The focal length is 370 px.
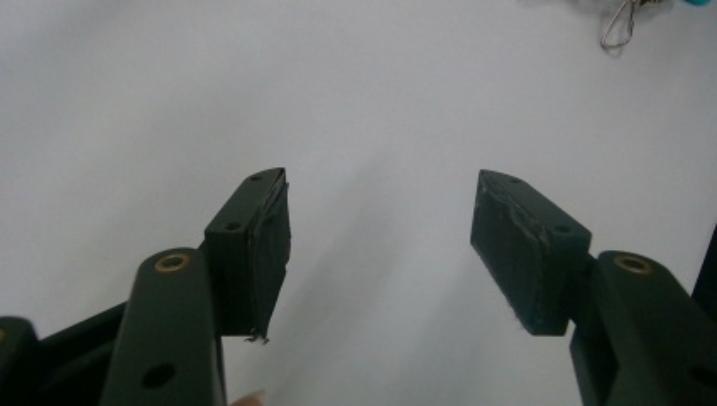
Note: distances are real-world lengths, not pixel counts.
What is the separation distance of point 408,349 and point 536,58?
16.8cm

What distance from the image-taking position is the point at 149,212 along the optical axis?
0.496 ft

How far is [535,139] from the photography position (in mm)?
184

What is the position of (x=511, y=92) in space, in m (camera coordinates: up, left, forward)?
(0.058, -0.080, 0.192)

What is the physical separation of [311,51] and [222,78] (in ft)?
0.152

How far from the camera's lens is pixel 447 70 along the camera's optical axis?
192mm

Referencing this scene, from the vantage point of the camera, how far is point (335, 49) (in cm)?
18.8

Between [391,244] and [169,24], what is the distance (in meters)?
0.154

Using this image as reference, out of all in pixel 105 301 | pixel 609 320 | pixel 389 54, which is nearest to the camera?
pixel 609 320

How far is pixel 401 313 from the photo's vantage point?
5.89 inches

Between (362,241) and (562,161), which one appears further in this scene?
(562,161)

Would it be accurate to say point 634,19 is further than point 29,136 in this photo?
Yes

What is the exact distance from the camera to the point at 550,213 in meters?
0.084

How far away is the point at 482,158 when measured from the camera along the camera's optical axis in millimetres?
177

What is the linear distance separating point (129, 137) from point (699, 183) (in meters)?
0.277

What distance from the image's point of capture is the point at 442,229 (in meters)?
0.163

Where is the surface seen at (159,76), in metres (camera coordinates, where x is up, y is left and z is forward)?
(0.060, 0.094, 0.172)
